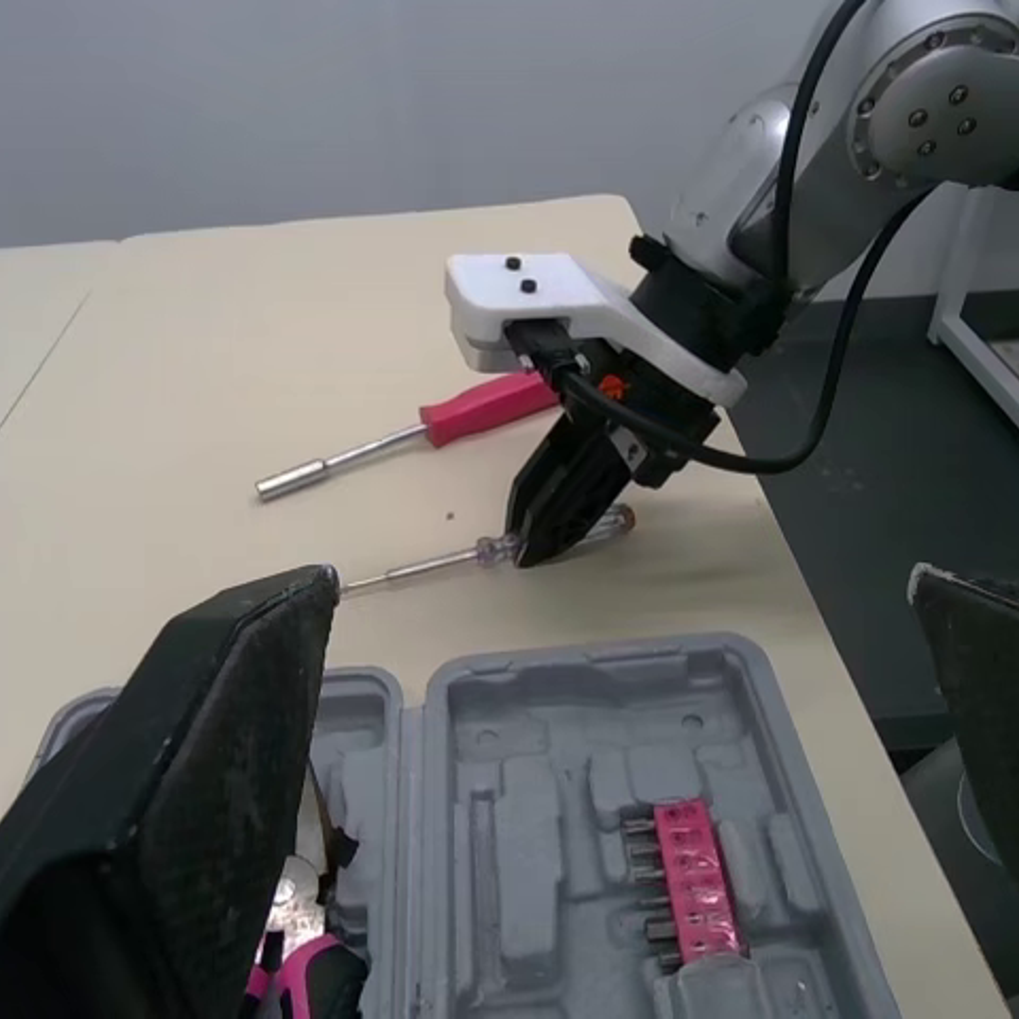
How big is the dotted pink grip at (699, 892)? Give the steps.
Actual size ≈ 4.3 cm
Opposite edges: (681, 800), (711, 954)
Size in the image = √((711 - 681)² + (954 - 800)²) = 157 px
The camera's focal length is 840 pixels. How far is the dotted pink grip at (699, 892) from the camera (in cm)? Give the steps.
Depth = focal length × actual size / size in the image = 840 × 4.3 / 157 = 23.0 cm
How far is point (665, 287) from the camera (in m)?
0.296
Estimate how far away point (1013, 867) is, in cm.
8.0
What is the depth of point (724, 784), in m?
0.264
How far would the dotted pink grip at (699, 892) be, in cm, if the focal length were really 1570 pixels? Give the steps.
Depth = focal length × actual size / size in the image = 1570 × 4.3 / 157 = 43.0 cm
